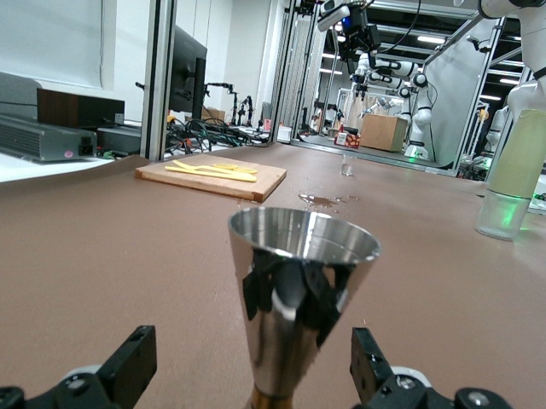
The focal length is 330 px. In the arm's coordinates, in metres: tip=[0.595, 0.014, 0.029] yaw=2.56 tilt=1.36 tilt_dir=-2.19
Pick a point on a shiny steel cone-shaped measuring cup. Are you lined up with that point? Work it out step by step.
Shiny steel cone-shaped measuring cup: at (294, 297)
Going straight down, the gripper lands at: (246, 391)
Gap right in the image ≈ 0.009 m
Gap up in the image ≈ -0.047 m (measured in the arm's xy plane; from this camera angle, the point appears above the landing spot)
Image right, in the arm's axes = (cos(yaw), sin(yaw)) = (cos(2.56), sin(2.56)) = (-0.836, 0.549)
Image up, in the arm's axes = (-sin(yaw), cos(yaw)) = (-0.549, -0.836)
Move = gap right · image right + gap up · image up = 0.009 · (-0.836, 0.549) + (-0.047) · (-0.549, -0.836) = (0.018, 0.044) m
Goal = tip + move = (0.595, 0.014) + (0.018, 0.044) = (0.613, 0.058) m
Distance to move = √(0.018² + 0.044²) = 0.048 m
Lined up (within 0.02 m)? 0.048 ≥ 0.02, so no
